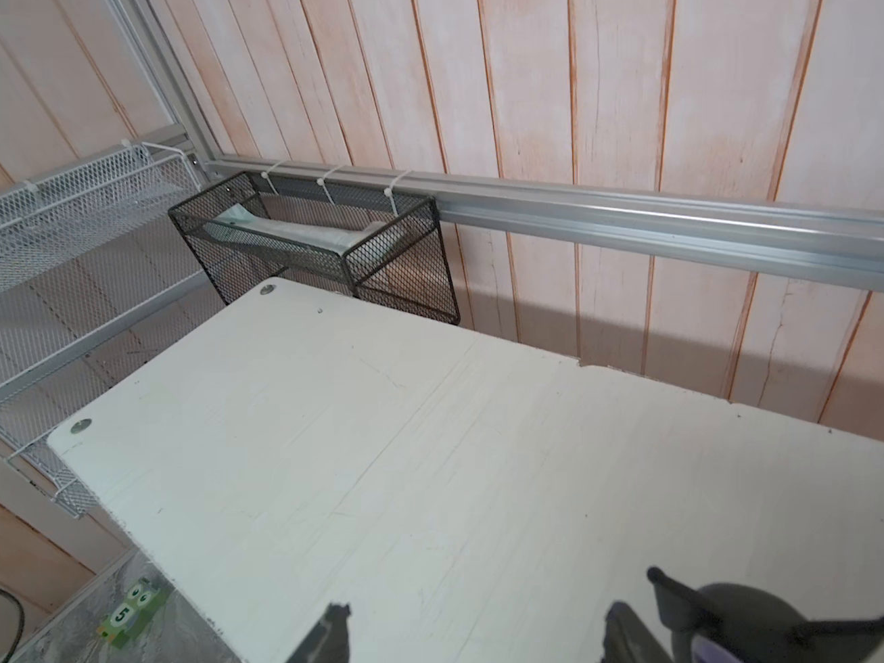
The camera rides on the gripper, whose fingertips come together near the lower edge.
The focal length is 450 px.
<question>Along the approach axis only, how far from the fingertips to the figurine at [765, 645]? Tell me briefly.</question>
<answer>About 0.007 meters, forward only.</answer>
<question>Along the approach axis only, how far from the fingertips to the top board at [421, 429]? Tell me briefly.</question>
<answer>About 0.146 meters, forward only.</answer>
<question>In the gripper frame, what is the left/right and up/down move toward the figurine at [765, 645]? Reply in plain English.</question>
<answer>Needs 0.067 meters right and 0.015 meters down to point at the figurine at [765, 645].</answer>
